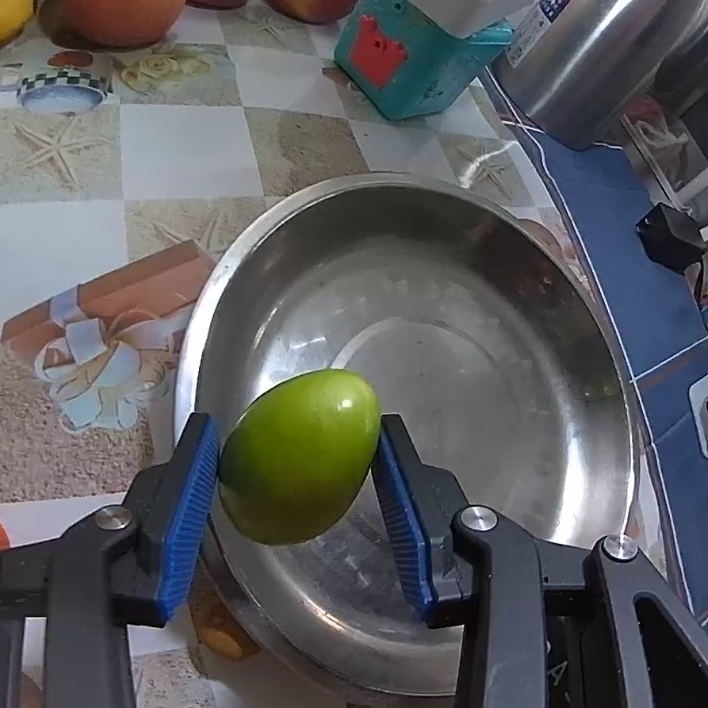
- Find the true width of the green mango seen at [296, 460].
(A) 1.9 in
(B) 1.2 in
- B
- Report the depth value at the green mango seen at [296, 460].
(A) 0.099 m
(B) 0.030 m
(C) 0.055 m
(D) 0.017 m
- A
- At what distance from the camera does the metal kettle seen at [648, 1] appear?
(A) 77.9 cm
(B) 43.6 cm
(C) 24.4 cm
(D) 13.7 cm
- C
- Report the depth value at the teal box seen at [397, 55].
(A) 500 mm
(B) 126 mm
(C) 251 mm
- C
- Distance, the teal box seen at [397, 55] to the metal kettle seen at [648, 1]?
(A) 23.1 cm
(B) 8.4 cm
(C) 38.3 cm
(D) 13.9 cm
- A
